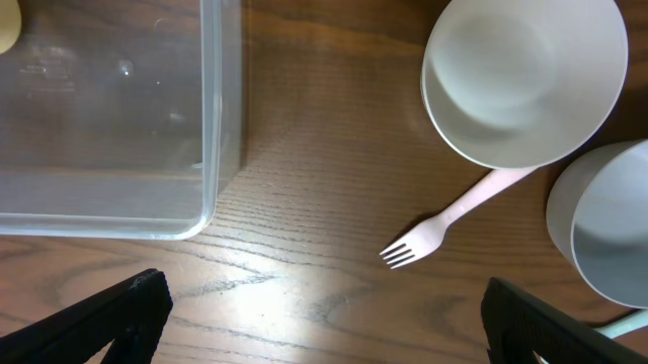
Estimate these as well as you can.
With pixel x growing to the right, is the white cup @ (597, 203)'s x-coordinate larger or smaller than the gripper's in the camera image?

larger

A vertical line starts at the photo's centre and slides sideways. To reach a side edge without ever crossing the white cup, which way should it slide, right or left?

left

